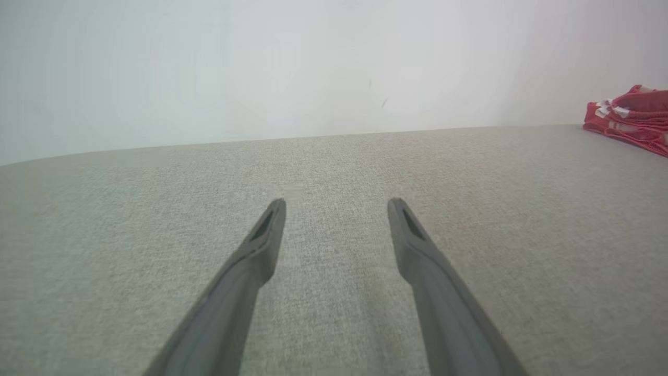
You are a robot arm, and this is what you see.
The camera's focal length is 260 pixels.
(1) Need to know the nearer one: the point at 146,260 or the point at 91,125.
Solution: The point at 146,260 is nearer the lens.
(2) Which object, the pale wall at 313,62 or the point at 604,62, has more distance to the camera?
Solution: The point at 604,62 lies farther out.
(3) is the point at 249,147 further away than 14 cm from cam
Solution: yes
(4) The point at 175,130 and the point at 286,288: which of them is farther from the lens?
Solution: The point at 175,130 sits farther back.
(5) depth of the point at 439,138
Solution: The camera is 32.9 cm from the point at 439,138.
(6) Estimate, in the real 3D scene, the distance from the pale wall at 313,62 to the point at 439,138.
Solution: It comes to 26.9 cm.
